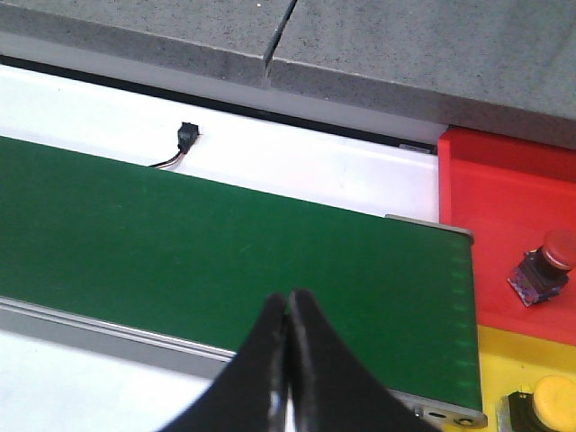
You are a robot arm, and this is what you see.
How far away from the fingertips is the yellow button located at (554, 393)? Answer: 27.7 cm
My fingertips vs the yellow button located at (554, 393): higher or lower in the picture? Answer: higher
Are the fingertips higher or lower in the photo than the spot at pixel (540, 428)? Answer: higher
